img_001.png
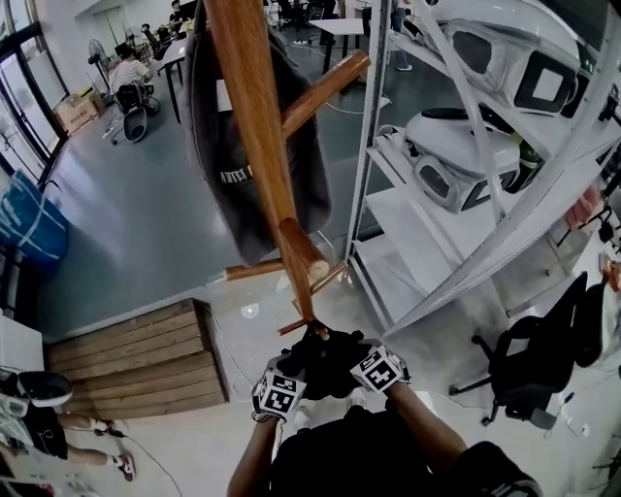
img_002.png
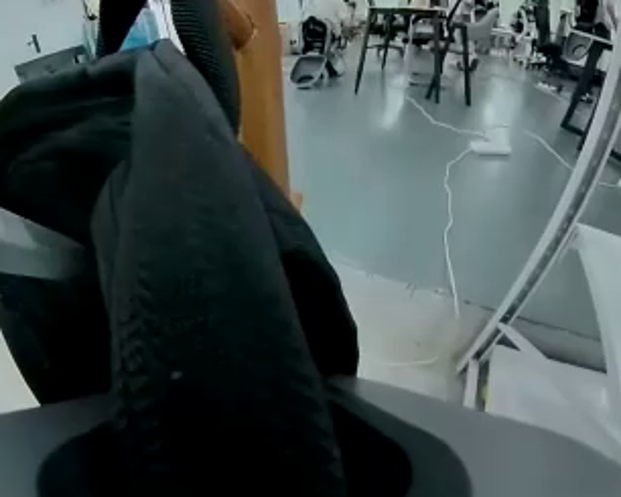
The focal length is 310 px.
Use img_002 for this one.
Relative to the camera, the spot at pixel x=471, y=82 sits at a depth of two hundred ninety-three centimetres.
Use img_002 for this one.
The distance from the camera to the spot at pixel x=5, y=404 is ninety-five centimetres.
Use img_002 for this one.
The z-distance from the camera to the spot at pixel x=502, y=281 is ninety-nine centimetres.
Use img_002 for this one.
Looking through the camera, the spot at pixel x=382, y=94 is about two hundred forty-nine centimetres away.
